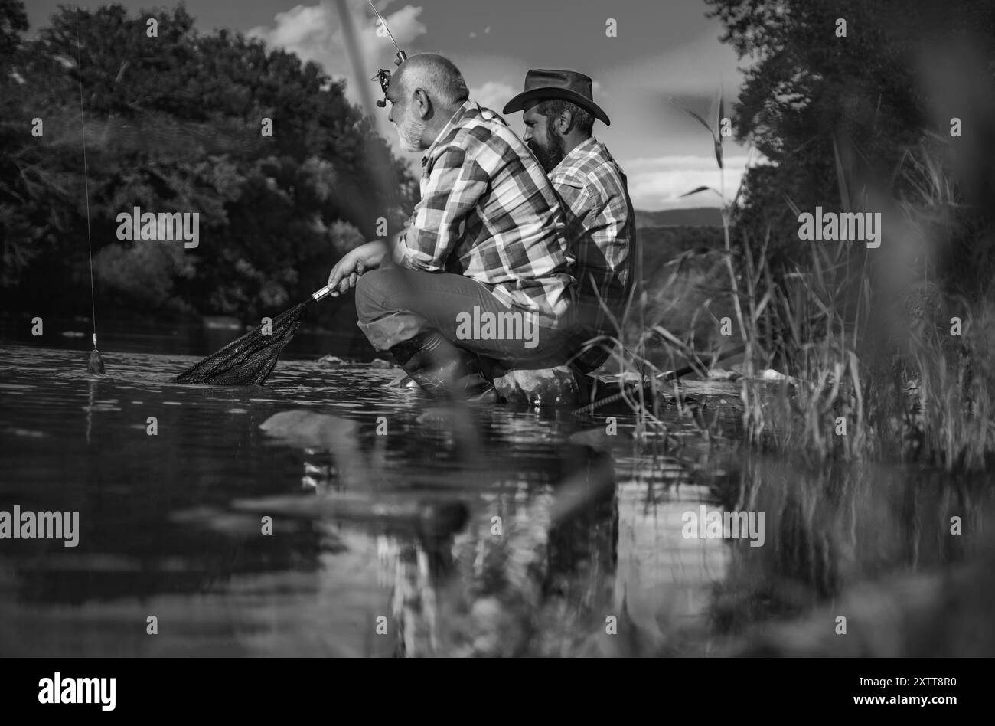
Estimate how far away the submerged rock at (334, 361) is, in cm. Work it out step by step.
Edges: (318, 358), (349, 363)
True span ≈ 25.3 cm
Apparent span = √((349 − 318)² + (363 − 358)²) = 31 px
Focal length ≈ 1200 px
Depth = focal length × true span ÷ apparent span = 1200 × 25.3 ÷ 31 = 979.4 cm
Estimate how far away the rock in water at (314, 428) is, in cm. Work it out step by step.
Edges: (260, 424), (356, 438)
True span ≈ 37.1 cm
Apparent span = √((356 − 260)² + (438 − 424)²) = 97 px
Depth = focal length × true span ÷ apparent span = 1200 × 37.1 ÷ 97 = 459.0 cm
